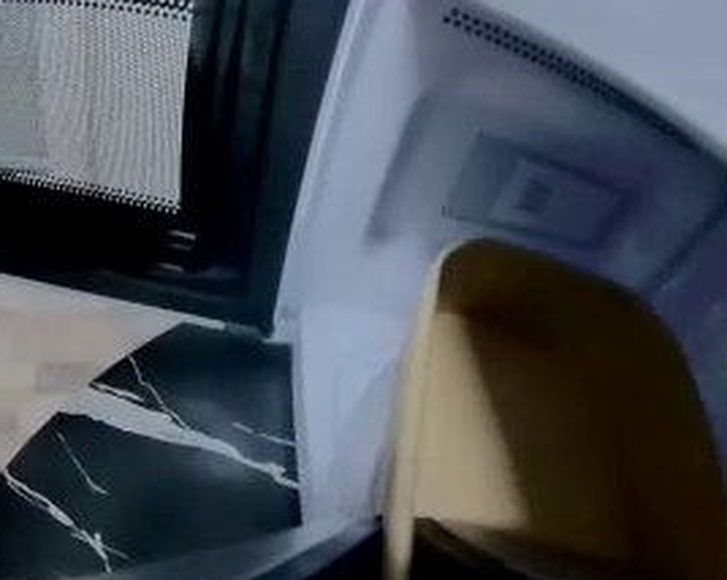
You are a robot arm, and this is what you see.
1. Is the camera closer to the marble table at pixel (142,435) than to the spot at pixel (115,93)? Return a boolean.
False
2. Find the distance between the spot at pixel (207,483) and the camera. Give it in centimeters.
20.2 centimeters.
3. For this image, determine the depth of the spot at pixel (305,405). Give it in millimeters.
198 millimeters.
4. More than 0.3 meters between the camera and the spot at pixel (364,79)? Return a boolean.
False
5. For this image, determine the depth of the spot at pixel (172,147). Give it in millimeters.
186 millimeters.
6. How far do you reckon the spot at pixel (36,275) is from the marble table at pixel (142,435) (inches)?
5.2 inches.
